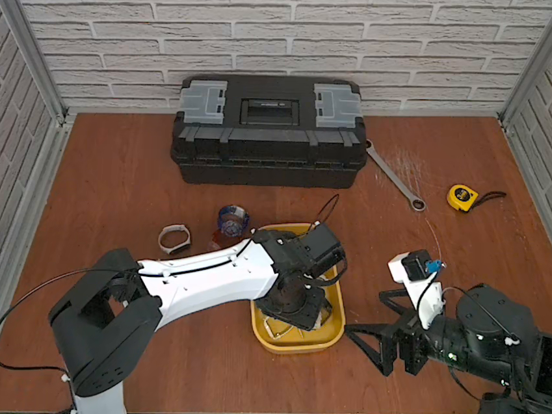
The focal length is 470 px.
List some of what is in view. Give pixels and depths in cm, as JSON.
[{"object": "silver combination wrench", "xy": [417, 204], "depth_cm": 105.4}]
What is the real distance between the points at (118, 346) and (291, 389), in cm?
47.3
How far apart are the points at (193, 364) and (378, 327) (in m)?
0.391
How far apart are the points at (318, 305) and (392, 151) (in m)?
0.530
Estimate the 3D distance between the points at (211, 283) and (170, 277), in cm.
5.9
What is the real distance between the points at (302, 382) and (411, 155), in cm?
59.3
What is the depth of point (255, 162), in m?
0.987
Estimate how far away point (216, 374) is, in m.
0.830
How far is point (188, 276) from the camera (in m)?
0.516
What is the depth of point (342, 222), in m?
1.027
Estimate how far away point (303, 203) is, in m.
1.057
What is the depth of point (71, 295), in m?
0.493
